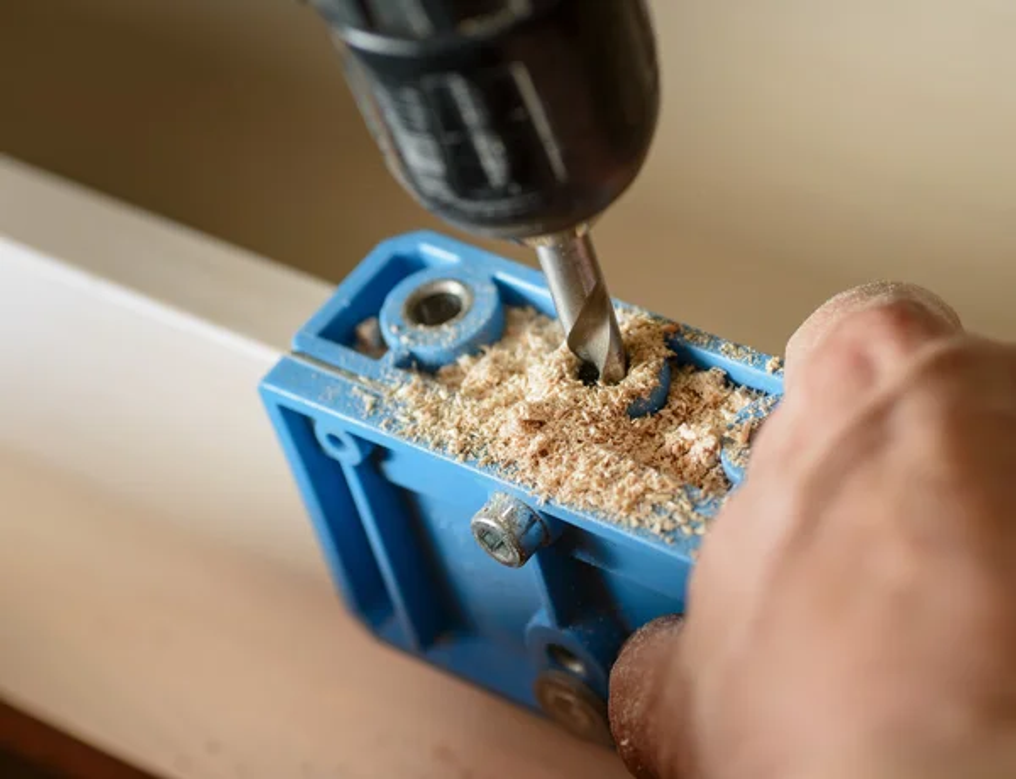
Q: How wide is the drill bit at (583, 303) from the gripper's point of view in centimeters?
A: roughly 0.7 cm
Q: Quick one: depth of the drill bit at (583, 303) in centimeters?
A: roughly 22.3 cm
